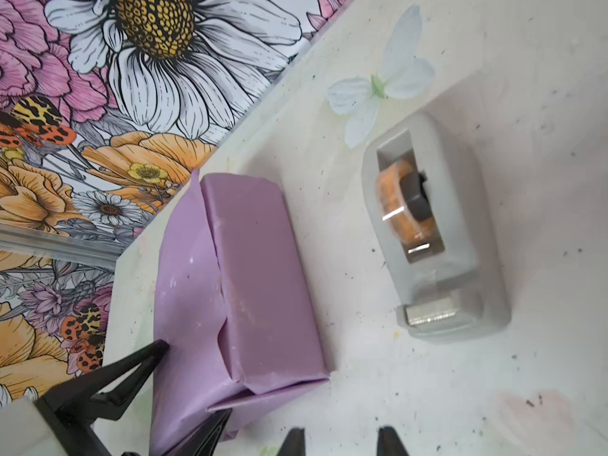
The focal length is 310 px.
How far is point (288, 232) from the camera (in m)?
0.300
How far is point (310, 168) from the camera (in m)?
0.310
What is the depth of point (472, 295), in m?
0.150
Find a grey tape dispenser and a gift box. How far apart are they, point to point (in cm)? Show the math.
Grey tape dispenser: pixel (421, 174), depth ≈ 16.4 cm
Gift box: pixel (232, 301), depth ≈ 21.4 cm
Difference across the image ≈ 13.4 cm
Depth difference = 21.4 - 16.4 = 5.0 cm
Total distance = √(difference across the image² + depth difference²) = √(13.4² + 5.0²) = 14.3 cm
